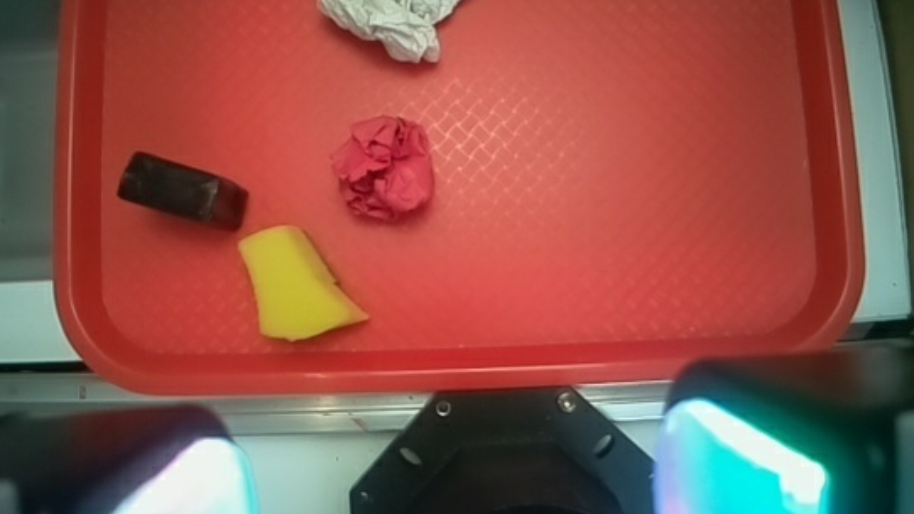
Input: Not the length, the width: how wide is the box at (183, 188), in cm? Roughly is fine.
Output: About 2 centimetres, judging by the image.
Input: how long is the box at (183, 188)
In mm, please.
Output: Probably 55 millimetres.
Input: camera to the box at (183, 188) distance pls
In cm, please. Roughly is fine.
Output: It's roughly 24 centimetres from the lens.
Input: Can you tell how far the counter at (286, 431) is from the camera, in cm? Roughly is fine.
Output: The counter at (286, 431) sits about 28 centimetres away.
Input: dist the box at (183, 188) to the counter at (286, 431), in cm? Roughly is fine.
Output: That's roughly 13 centimetres.
